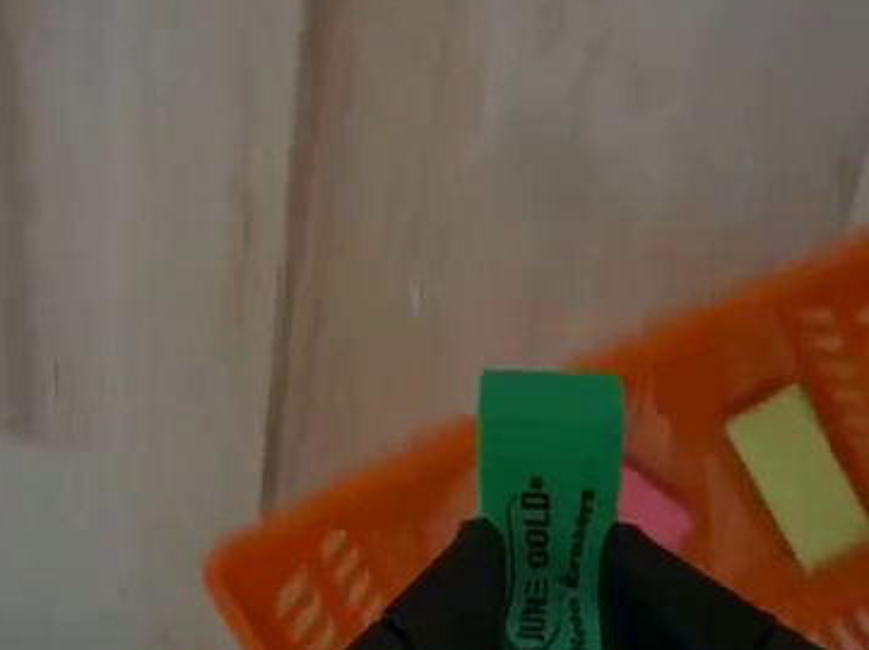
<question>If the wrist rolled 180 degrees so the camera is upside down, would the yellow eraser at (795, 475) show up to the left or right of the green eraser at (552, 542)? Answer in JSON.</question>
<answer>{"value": "left"}</answer>
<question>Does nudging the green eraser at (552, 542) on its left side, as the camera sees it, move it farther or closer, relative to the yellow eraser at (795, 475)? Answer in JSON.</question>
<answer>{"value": "closer"}</answer>
